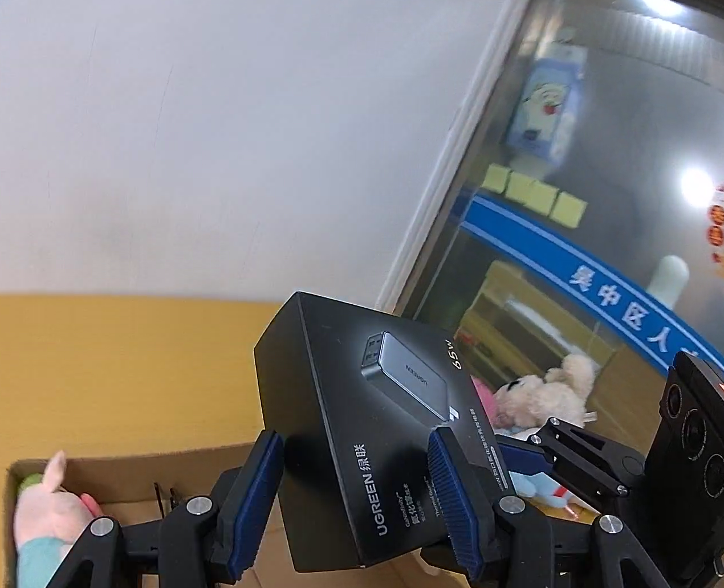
Check whether the distance from the camera to pixel (532, 406) exceeds 83cm. Answer: no
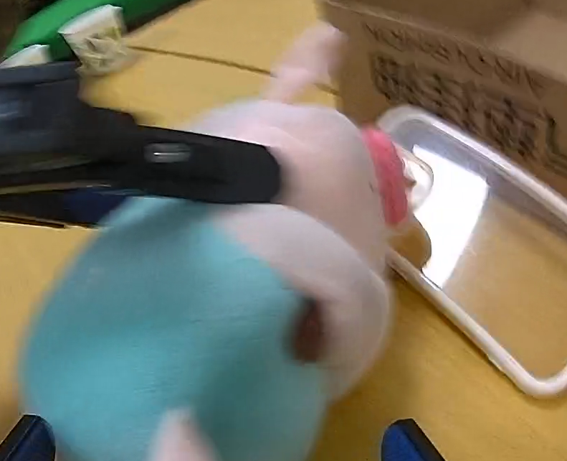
Check whether the distance from the camera to pixel (181, 99) exceeds 20cm. Answer: yes
